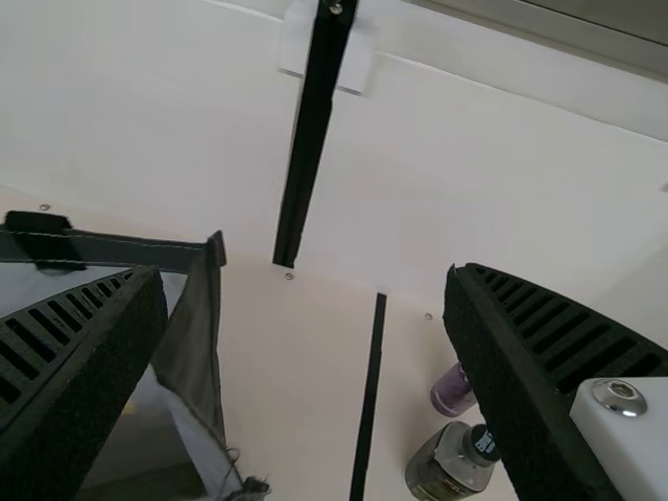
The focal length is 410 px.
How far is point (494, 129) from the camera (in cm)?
48.4
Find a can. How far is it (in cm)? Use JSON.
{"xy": [454, 390], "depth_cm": 57.0}
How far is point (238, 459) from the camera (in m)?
0.514
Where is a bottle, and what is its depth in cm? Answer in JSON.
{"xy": [450, 468], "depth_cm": 44.7}
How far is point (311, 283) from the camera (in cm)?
71.7
